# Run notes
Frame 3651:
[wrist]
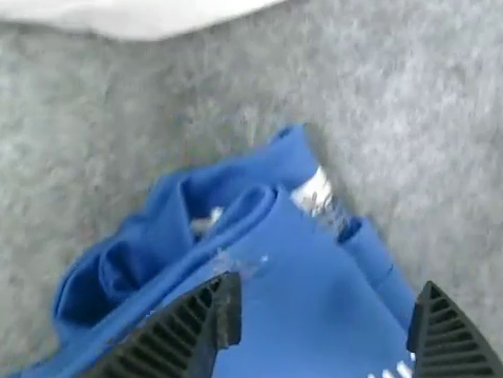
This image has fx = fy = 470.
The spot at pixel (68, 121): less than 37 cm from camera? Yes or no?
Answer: Yes
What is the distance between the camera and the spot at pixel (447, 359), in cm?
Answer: 9.4 cm
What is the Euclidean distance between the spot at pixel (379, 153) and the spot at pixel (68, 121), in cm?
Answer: 10.9 cm
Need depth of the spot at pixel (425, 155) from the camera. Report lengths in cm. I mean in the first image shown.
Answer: 17.2 cm
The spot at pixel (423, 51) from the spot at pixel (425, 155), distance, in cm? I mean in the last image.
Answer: 3.6 cm
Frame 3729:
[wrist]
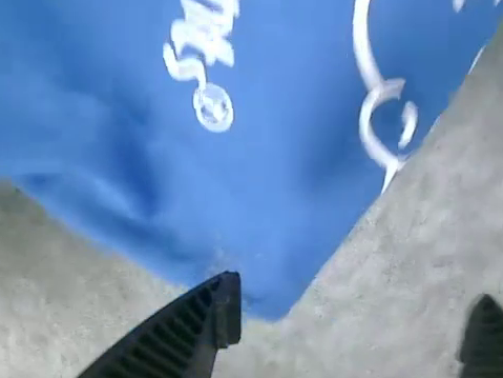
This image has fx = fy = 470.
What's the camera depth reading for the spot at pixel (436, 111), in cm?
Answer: 16.3 cm
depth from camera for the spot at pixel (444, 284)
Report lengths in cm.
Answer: 20.4 cm
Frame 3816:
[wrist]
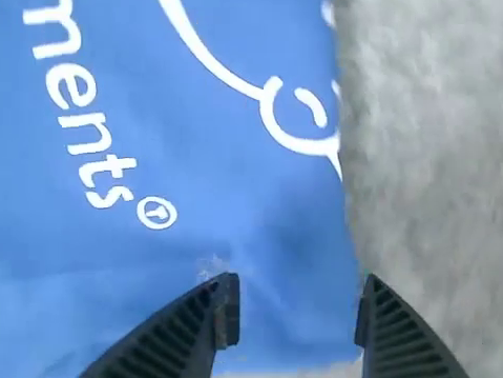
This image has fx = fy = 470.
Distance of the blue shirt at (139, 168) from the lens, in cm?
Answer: 16.0 cm
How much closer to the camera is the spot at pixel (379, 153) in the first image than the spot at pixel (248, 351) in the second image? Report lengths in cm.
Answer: 6.1 cm
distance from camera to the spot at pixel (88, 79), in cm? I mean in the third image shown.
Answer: 16.2 cm
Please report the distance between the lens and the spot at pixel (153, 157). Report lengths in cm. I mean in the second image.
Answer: 18.0 cm
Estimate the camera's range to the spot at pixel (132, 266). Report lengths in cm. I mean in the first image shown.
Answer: 16.8 cm
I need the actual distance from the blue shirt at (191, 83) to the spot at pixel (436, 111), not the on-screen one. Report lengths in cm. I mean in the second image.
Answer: 8.5 cm
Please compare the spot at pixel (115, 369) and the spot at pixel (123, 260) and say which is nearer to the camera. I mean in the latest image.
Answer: The spot at pixel (115, 369)
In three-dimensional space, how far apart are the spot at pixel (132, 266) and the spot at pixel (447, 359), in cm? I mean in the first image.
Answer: 11.1 cm
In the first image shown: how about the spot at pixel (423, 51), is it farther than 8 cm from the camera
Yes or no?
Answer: Yes
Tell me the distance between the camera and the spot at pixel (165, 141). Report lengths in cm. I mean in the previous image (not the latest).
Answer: 17.7 cm
